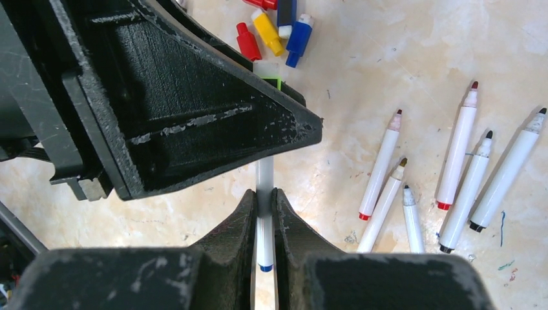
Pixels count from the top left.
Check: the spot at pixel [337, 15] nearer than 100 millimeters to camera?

no

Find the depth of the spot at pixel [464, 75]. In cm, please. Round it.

19 centimeters

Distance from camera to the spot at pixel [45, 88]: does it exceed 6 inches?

no

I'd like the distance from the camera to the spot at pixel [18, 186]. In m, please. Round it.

0.41 meters

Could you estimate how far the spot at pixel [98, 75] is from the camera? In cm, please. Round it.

9 centimeters

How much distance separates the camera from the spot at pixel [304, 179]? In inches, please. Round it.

9 inches

